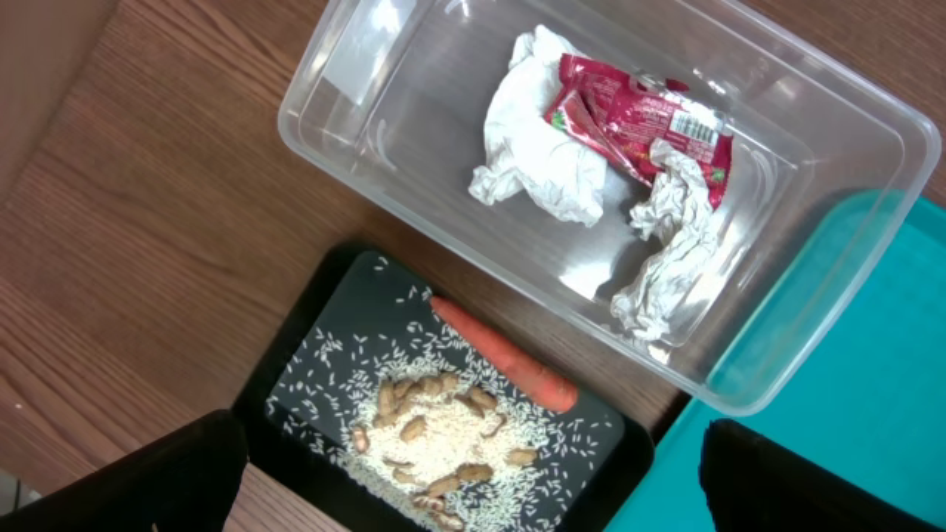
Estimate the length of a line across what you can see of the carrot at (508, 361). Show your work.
Actual span ≈ 11.7 cm
Edge pixels: (439, 315), (572, 405)
Apparent span = √((572 - 439)² + (405 - 315)²) = 161 px
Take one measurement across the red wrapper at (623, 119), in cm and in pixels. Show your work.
Actual span ≈ 12.3 cm
Edge pixels: (557, 97), (731, 156)
Apparent span = √((731 - 557)² + (156 - 97)²) = 184 px
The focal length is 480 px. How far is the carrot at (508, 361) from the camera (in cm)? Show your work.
Depth = focal length × actual span / apparent span = 480 × 11.7 / 161 = 34.9 cm
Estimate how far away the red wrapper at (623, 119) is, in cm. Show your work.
Depth = focal length × actual span / apparent span = 480 × 12.3 / 184 = 32.1 cm
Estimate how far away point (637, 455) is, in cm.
36.5
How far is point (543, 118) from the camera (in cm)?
32.2
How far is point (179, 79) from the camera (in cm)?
37.4
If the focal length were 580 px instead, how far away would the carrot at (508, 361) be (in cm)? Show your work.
Depth = focal length × actual span / apparent span = 580 × 11.7 / 161 = 42.1 cm
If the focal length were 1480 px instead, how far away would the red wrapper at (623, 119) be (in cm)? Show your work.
Depth = focal length × actual span / apparent span = 1480 × 12.3 / 184 = 98.9 cm
